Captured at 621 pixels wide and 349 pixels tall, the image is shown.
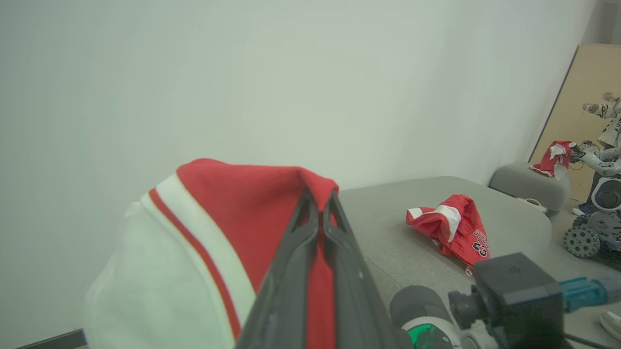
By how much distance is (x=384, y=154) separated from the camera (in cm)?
96.7

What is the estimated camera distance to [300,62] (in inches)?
24.43

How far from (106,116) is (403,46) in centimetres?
82.3

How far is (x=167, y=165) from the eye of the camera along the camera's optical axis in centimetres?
54.1

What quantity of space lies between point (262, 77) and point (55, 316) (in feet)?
2.347

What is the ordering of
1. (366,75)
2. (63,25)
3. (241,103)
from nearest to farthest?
1. (63,25)
2. (241,103)
3. (366,75)

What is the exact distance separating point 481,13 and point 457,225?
3.233 feet

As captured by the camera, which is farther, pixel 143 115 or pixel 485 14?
pixel 485 14

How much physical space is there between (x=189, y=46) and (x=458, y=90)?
1.122m

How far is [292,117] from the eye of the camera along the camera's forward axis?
2.200 ft

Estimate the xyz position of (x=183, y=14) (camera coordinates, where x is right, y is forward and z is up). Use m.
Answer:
(-0.227, 0.449, 0.289)

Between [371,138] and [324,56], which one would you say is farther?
[371,138]

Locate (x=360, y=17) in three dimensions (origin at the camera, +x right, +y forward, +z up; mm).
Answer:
(136, 667, 422)

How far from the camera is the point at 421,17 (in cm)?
79.5

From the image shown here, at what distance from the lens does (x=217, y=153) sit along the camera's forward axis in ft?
1.948

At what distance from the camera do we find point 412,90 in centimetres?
91.4

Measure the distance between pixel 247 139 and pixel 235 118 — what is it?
5.9 cm

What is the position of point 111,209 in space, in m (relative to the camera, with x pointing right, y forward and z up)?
(-0.415, 0.506, -0.074)

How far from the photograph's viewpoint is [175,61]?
473 mm

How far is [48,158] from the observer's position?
0.417 m

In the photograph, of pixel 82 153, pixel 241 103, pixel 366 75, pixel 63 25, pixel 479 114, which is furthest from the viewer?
pixel 479 114

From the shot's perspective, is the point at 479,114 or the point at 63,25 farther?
the point at 479,114

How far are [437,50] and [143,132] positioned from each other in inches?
38.64
